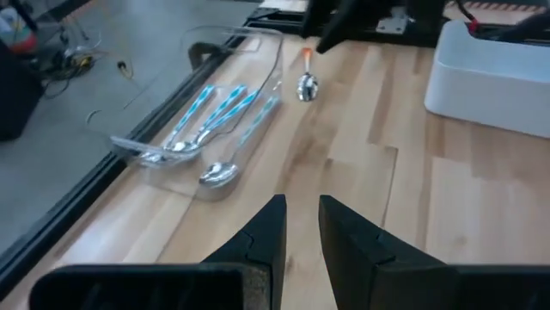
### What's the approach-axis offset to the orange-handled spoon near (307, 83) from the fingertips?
The fingertips would draw even with the orange-handled spoon near (307, 83) after a forward move of 40.8 cm.

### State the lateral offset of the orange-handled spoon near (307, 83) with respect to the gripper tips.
Measured sideways from the fingers, the position of the orange-handled spoon near (307, 83) is 4.0 cm to the right.

